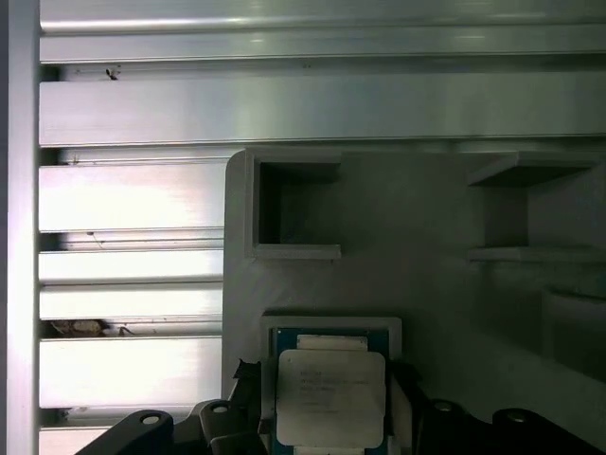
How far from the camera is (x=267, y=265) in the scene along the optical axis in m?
0.163

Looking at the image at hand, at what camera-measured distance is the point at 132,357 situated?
0.552ft

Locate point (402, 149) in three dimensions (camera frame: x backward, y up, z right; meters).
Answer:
(-0.173, 0.039, 0.047)

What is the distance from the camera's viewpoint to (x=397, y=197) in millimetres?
165

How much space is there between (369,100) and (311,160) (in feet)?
0.208

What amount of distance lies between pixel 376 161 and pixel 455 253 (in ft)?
0.174

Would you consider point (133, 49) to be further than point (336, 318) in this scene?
Yes

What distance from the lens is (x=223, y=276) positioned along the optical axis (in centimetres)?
16.3

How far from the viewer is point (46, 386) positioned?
168 millimetres

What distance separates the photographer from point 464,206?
0.538 ft

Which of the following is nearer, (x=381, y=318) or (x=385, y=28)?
(x=381, y=318)

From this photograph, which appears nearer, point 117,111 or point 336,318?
point 336,318

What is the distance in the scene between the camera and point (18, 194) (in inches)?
6.74

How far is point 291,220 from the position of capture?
0.539ft

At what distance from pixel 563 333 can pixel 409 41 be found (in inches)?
5.70

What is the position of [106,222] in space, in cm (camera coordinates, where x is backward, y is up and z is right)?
(-17.1, 0.5, -8.9)

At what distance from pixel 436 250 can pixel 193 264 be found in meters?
0.108
